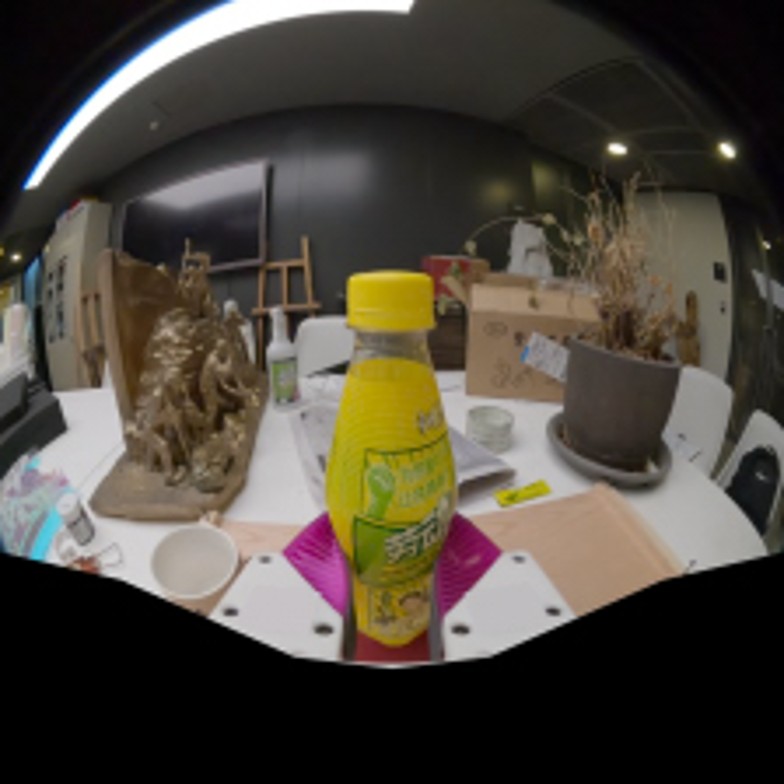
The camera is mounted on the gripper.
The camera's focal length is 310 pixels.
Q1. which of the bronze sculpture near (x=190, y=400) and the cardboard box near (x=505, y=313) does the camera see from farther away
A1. The cardboard box

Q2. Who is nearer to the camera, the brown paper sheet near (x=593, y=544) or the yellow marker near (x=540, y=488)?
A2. The brown paper sheet

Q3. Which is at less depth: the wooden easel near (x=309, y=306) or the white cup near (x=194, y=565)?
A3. The white cup

